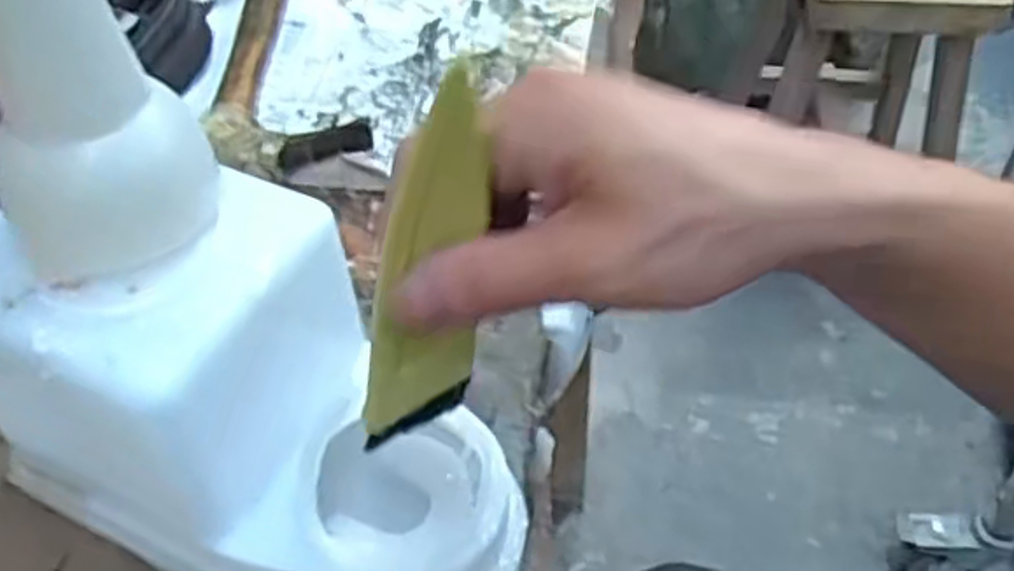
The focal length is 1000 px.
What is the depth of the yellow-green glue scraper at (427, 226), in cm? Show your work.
Opposite edges: (455, 62), (415, 428)
Actual size ≈ 10.4 cm
Size in pixels = √((455 - 415)² + (428 - 62)²) = 368 px
Depth = focal length × actual size / size in pixels = 1000 × 10.4 / 368 = 28.3 cm
